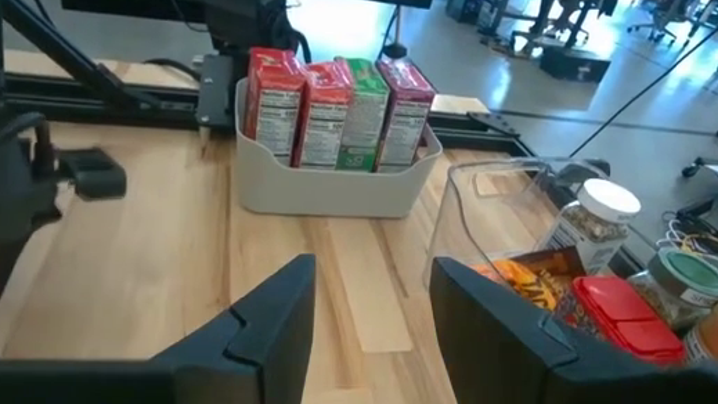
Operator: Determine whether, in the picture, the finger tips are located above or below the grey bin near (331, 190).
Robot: below
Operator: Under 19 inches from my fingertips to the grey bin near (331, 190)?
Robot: yes
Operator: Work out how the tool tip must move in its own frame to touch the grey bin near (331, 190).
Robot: 0.8 inches left, then 3.5 inches down, then 11.9 inches forward
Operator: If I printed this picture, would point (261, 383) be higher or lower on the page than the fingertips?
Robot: lower
